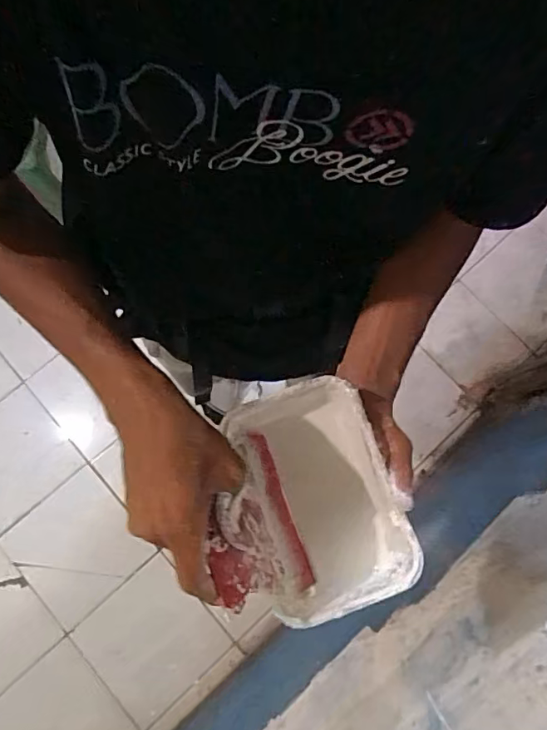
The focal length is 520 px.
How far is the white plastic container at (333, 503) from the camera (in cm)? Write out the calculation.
Edges: (259, 399), (351, 613)
Actual size ≈ 19.4 cm
Size in the image = √((351 - 259)² + (613 - 399)²) = 233 px
Depth = focal length · actual size / size in the image = 520 · 19.4 / 233 = 43.3 cm
